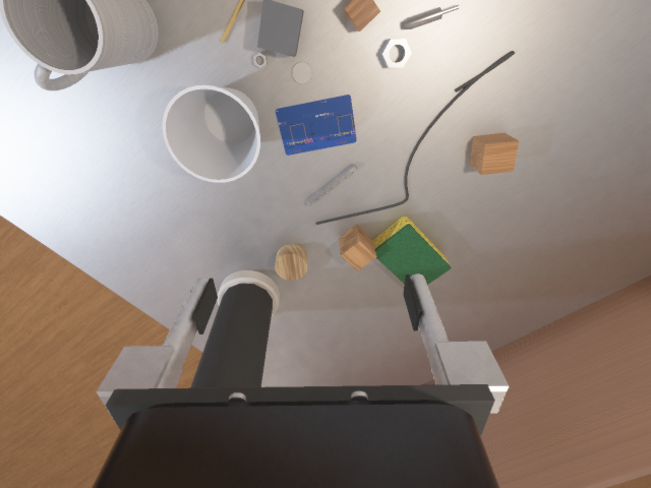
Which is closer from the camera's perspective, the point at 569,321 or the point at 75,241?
the point at 75,241

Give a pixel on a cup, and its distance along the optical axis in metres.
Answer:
[213,132], 0.398 metres

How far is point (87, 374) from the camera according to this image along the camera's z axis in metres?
1.71

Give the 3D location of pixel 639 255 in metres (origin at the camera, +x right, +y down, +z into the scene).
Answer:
(0.460, 0.017, 0.510)

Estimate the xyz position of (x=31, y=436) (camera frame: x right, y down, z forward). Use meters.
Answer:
(-1.669, 1.093, 1.973)

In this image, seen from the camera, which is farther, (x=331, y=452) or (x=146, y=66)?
(x=146, y=66)

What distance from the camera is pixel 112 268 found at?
499 mm

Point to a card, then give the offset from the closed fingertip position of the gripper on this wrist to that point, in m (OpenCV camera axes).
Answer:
[316,124], offset (-0.003, -0.156, 0.243)

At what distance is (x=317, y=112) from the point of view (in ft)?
1.29

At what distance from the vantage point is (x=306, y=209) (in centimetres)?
45.7

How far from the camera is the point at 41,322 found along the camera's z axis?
5.001 ft

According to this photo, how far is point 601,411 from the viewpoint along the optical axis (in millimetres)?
474

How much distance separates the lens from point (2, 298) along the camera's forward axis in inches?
57.00

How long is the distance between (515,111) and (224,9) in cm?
33.1

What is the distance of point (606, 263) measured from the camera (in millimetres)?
516

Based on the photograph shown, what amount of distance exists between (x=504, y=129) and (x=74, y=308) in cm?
172.3

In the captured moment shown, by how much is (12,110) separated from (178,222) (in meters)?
0.21

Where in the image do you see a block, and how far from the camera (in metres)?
(280,27), 0.321 metres

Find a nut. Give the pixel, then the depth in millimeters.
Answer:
(255,60), 359 millimeters

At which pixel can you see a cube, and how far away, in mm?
(361, 12), 325 mm

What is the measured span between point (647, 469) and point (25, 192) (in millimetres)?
827

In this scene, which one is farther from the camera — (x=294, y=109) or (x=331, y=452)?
(x=294, y=109)
